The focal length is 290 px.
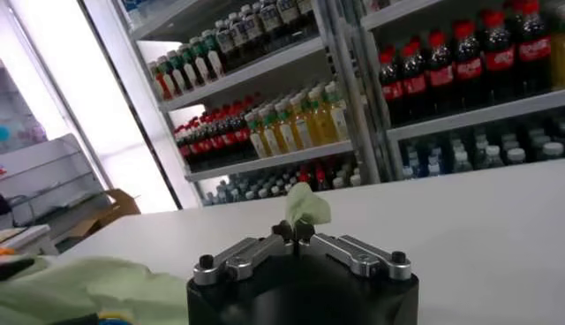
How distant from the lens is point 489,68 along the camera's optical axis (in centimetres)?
80.0

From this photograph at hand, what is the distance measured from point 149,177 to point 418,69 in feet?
8.29

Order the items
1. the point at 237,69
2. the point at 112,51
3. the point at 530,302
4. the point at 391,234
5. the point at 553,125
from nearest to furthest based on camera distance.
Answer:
the point at 530,302, the point at 391,234, the point at 553,125, the point at 237,69, the point at 112,51

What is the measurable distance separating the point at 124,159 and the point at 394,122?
2.62 meters

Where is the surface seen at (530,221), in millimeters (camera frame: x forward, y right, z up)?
(292, 246, -56)

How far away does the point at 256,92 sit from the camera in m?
1.41

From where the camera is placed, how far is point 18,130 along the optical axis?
2901 mm

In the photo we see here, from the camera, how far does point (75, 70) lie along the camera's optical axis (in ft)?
8.40

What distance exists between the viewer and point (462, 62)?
0.82m

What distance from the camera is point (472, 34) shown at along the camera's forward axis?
808mm

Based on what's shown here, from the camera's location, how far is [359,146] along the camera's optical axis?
94.6 cm

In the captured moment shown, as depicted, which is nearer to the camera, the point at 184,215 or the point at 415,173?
the point at 184,215

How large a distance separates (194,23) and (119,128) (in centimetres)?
161.0

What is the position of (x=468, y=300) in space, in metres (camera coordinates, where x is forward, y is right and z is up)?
(0.240, 0.151, -0.111)

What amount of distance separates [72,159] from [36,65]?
0.93 metres

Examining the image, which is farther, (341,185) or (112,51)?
(112,51)

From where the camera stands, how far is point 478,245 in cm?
28.9

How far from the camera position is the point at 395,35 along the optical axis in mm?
1137

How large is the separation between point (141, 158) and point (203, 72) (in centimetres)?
173.9

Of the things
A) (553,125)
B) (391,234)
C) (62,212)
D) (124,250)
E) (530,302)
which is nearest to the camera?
(530,302)

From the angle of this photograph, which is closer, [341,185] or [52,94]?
[341,185]

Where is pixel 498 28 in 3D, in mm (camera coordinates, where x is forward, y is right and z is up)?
(769, 563, 363)

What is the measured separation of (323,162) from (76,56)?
2.48 metres
